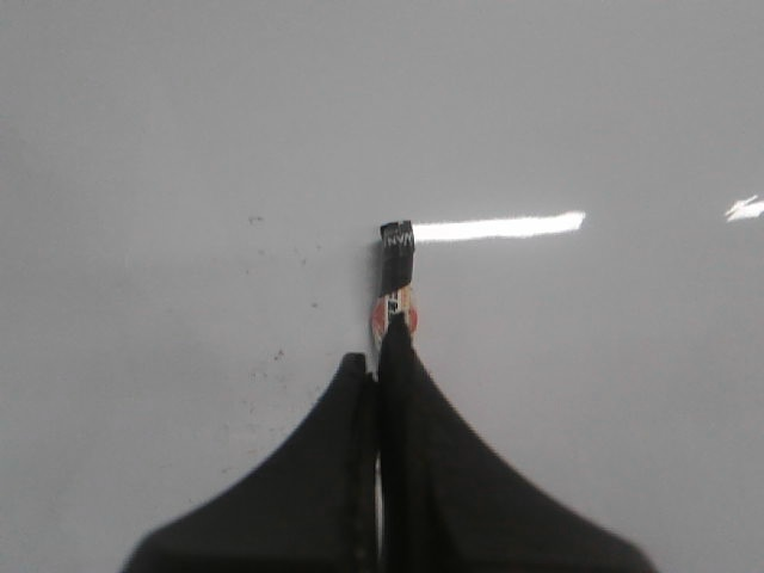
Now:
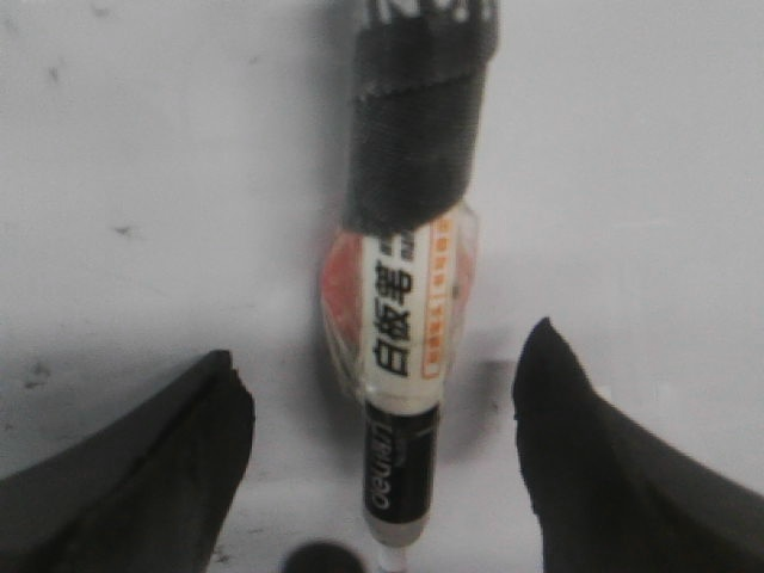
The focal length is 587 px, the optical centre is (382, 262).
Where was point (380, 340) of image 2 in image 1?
[390, 325]
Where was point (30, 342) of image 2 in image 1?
[280, 343]
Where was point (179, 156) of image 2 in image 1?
[334, 283]
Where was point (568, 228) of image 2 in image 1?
[447, 304]
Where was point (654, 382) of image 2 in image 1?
[487, 362]
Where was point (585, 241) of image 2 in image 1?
[453, 309]
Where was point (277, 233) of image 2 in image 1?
[359, 305]
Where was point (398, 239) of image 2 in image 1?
[394, 294]
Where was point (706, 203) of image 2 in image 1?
[488, 296]
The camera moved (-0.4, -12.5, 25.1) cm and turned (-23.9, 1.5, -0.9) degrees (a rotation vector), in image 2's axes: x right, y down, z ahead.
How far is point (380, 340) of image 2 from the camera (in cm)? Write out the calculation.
Same point in image 1: (390, 325)
Lens distortion: small
Corrected for the turn = (390, 325) rotated by (23.9, -1.5, 0.9) degrees = (375, 74)
Shift in y = 74 − 340 = -266 px
Pixels from centre = 74 − 262 = -188 px
Depth = (focal length × move down − pixels from centre × move ahead) / shift = (587 × (-12.5) − (-188) × 25.1) / (-266) = (-7337.5 − (-4718.8)) / (-266) = -2618.7 / (-266) = 9.8 cm
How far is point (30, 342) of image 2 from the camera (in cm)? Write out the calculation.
Same point in image 1: (280, 343)
Lens distortion: small
Corrected for the turn = (280, 343) rotated by (23.9, -1.5, 0.9) degrees = (261, 91)
Shift in y = 91 − 342 = -251 px
Pixels from centre = 91 − 262 = -171 px
Depth = (focal length × move down − pixels from centre × move ahead) / shift = (587 × (-12.5) − (-171) × 25.1) / (-251) = (-7337.5 − (-4292.1)) / (-251) = -3045.4 / (-251) = 12.1 cm
